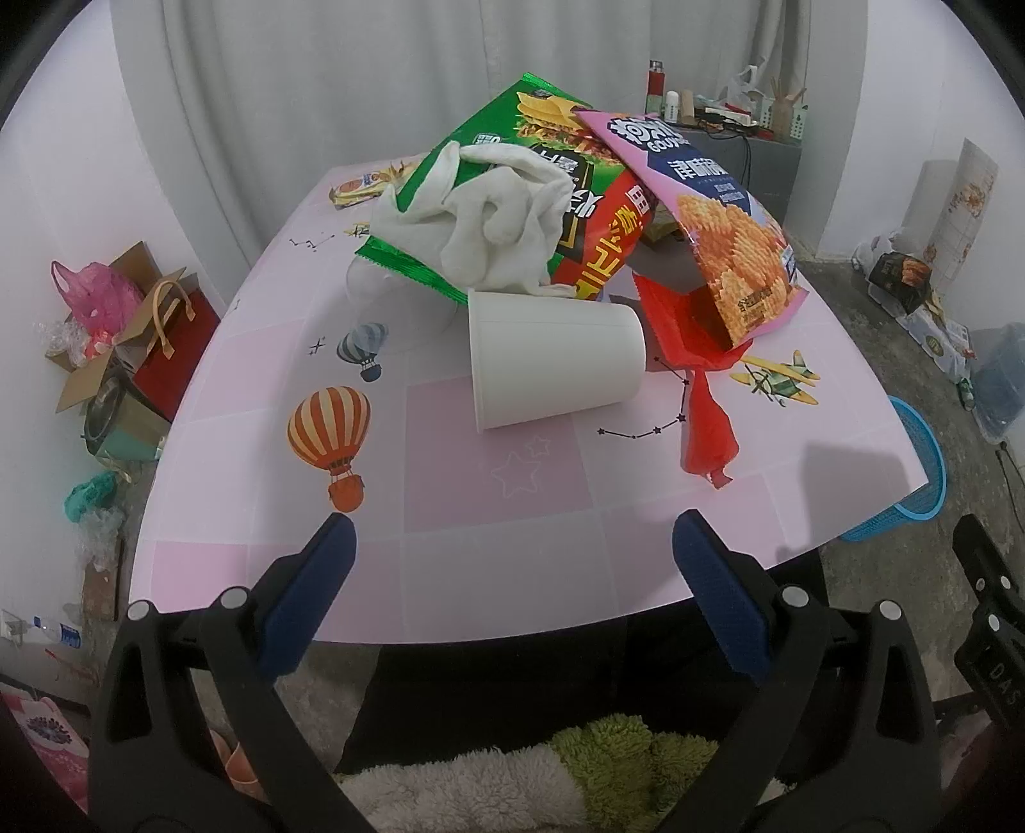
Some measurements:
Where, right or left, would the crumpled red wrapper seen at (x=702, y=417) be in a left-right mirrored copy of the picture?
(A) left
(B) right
(A)
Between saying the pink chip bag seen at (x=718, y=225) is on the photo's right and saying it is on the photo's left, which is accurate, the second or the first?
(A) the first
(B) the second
(A)
